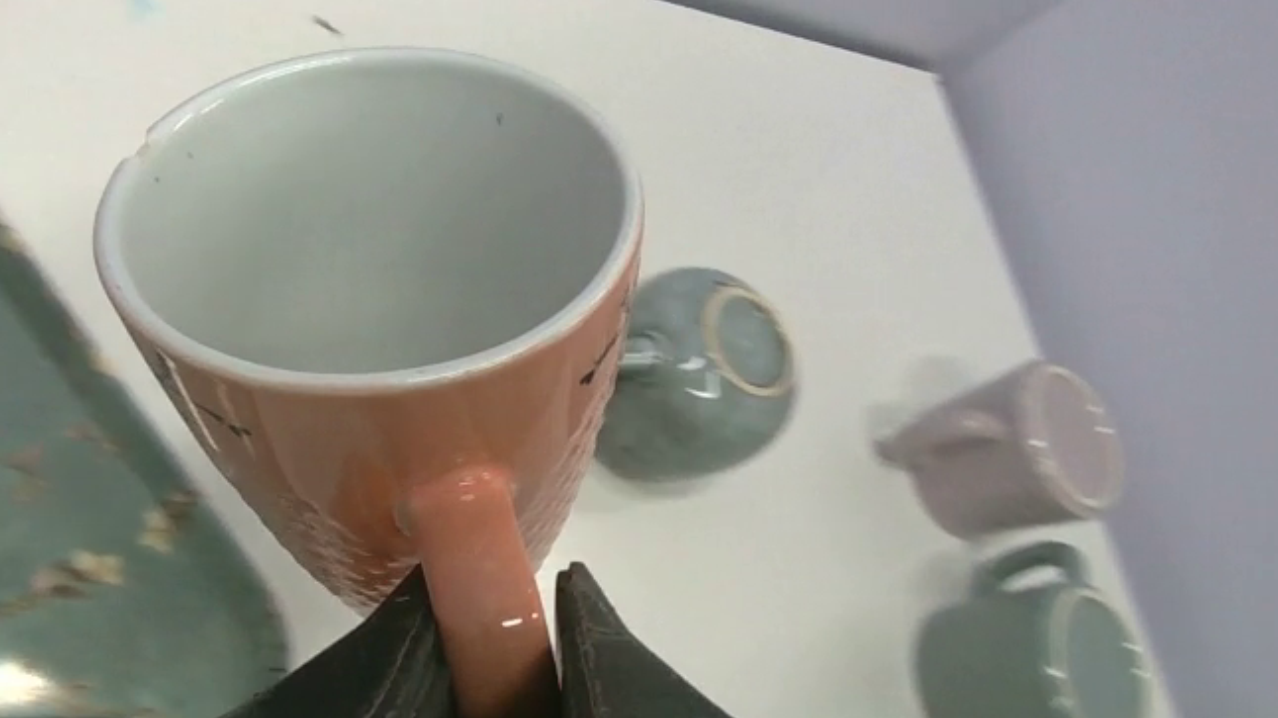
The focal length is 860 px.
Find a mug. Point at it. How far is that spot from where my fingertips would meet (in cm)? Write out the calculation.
Where the fingertips would meet: at (514, 573), depth ≈ 14.9 cm
Mug: at (370, 220), depth ≈ 15.8 cm
Ahead = object depth - fingertip depth = 15.8 - 14.9 = 0.9 cm
Right of the fingertips ≈ -2.7 cm
Down from the fingertips ≈ -6.4 cm
Total distance = √(ahead² + right² + down²) = √(0.9² + (-2.7)² + (-6.4)²) = 7.0 cm
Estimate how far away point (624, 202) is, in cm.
13.0
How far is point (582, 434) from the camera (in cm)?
13.4
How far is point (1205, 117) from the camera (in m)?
0.630
